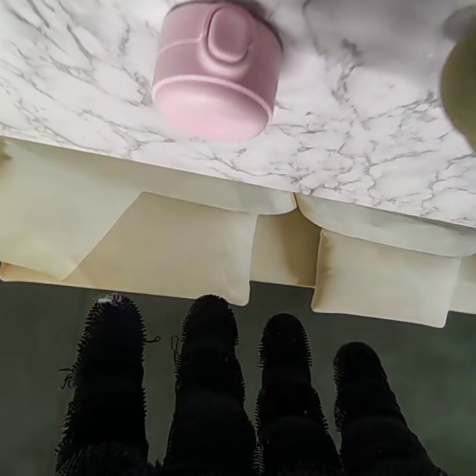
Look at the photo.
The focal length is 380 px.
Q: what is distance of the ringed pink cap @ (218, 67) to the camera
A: Roughly 169 millimetres
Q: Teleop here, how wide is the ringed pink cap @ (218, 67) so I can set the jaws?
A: Roughly 58 millimetres
